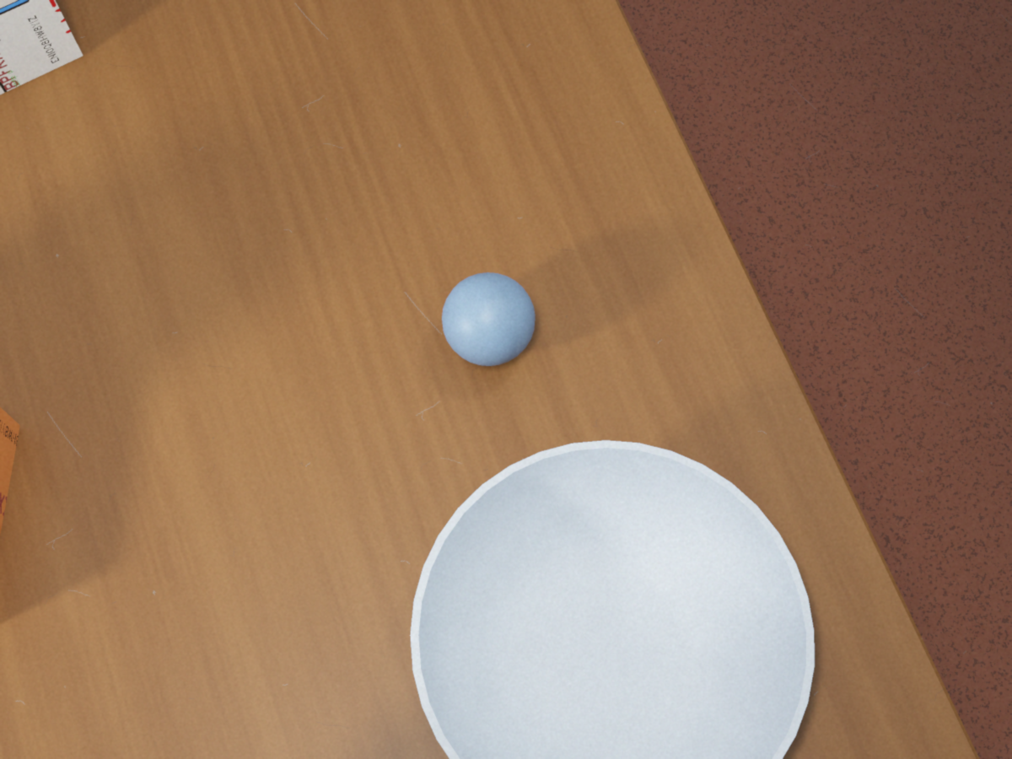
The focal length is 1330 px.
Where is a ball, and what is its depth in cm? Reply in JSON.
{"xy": [488, 319], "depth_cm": 54.9}
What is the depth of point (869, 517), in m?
1.433
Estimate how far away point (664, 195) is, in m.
0.613
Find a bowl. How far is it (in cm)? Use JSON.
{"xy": [611, 615], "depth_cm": 54.2}
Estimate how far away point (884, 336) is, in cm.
150.5
